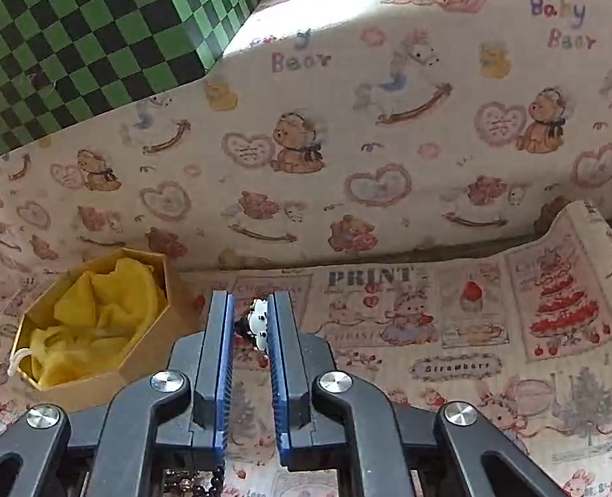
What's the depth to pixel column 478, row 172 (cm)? 20.2 cm
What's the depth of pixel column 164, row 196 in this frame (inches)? 9.6 in
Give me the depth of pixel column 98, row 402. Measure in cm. 19.0 cm
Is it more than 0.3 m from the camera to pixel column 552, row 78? no
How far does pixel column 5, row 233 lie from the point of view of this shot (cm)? 30.3 cm
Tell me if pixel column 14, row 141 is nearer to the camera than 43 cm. yes
